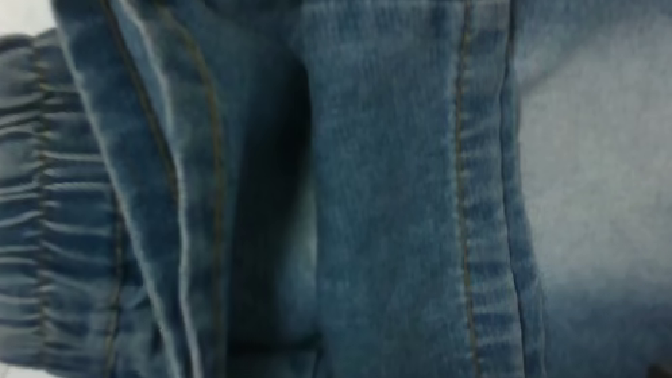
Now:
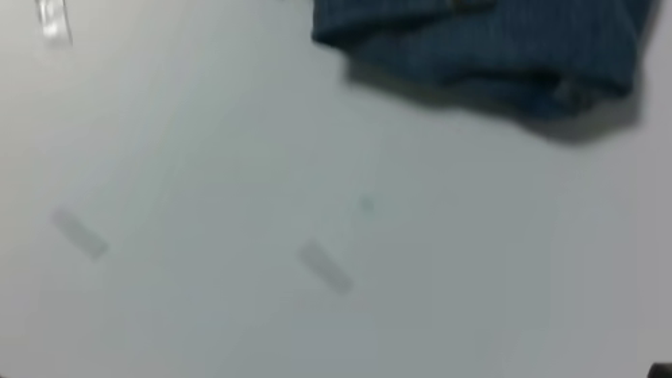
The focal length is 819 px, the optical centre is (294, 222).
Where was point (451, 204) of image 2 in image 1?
out of view
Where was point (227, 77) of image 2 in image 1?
out of view
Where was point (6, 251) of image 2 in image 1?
out of view
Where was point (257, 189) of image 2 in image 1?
out of view
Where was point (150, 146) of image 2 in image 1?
out of view
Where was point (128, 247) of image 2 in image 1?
out of view
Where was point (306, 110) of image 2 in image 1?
out of view
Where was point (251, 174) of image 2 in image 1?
out of view
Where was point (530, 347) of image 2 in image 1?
out of view
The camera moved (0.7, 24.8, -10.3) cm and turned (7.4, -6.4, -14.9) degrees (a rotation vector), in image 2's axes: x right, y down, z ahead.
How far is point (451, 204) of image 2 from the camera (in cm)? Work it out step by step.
Match in image 1: out of view, so can't triangulate
Depth ~ 40.2 cm
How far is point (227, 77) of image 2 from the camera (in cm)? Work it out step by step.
Match in image 1: out of view, so can't triangulate
Depth ~ 40.7 cm
